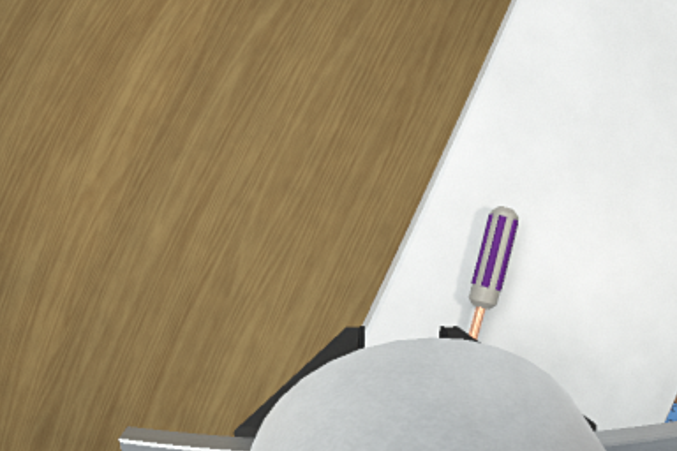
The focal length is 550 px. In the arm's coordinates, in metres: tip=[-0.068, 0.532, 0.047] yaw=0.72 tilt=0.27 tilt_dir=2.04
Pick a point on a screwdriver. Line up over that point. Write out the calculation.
Screwdriver: pixel (492, 263)
Going straight down, the gripper lands at: (379, 306)
Offset right in the picture: about 0.052 m
Offset up in the picture: about 0.021 m
Picture right, in the arm's axes = (cos(yaw), sin(yaw)) = (cos(0.72), sin(0.72)) = (0.752, 0.659)
Picture up, in the arm's axes = (-sin(yaw), cos(yaw)) = (-0.659, 0.752)
Move = offset right * picture right + offset up * picture up = 0.052 * (0.752, 0.659) + 0.021 * (-0.659, 0.752) = (0.025, 0.050) m
New position = tip + move = (-0.068, 0.532) + (0.025, 0.050) = (-0.043, 0.582) m
Distance to move = sqrt(0.025^2 + 0.050^2) = 0.056 m
Lined up before the move (within 0.02 m)? 0.056 >= 0.02, so no
